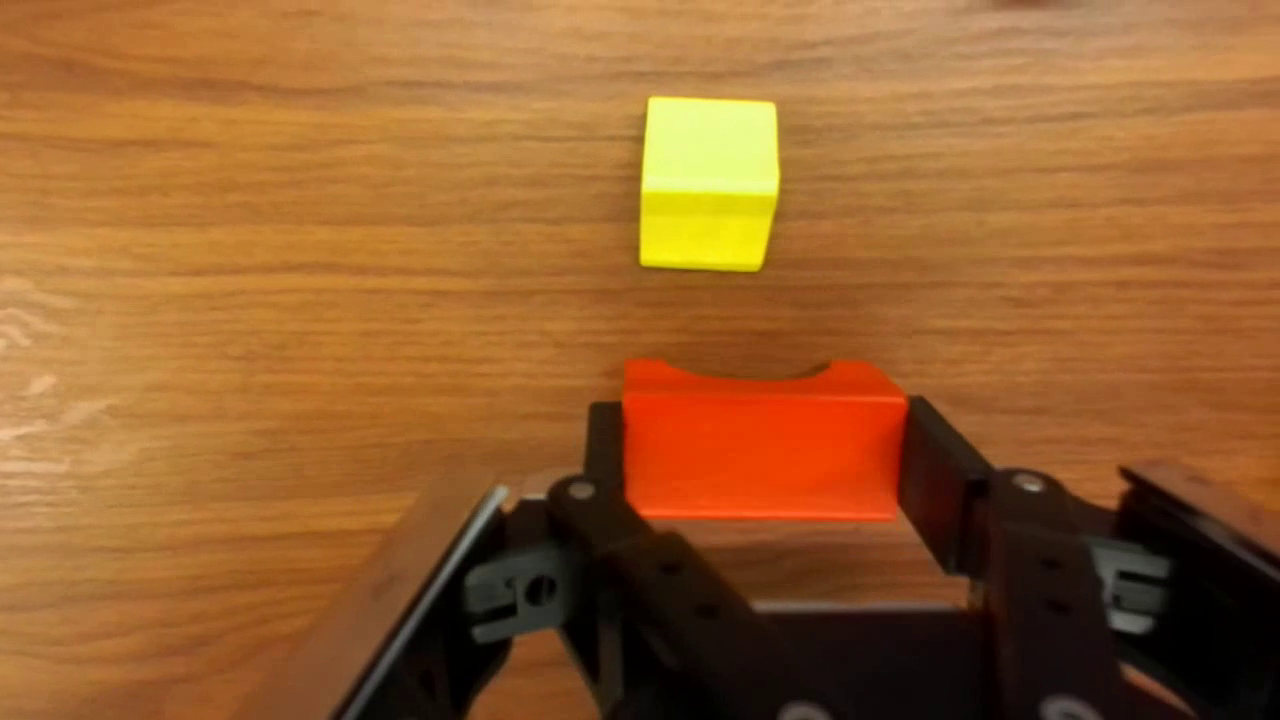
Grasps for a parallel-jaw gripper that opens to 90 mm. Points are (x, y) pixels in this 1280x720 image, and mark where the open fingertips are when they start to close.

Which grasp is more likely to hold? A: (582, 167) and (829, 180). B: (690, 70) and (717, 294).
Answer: A

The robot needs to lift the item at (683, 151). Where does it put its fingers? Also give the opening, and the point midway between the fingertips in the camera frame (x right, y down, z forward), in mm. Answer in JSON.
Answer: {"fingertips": [[594, 182], [815, 190]], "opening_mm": 52, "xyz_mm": [14, -42, 174]}

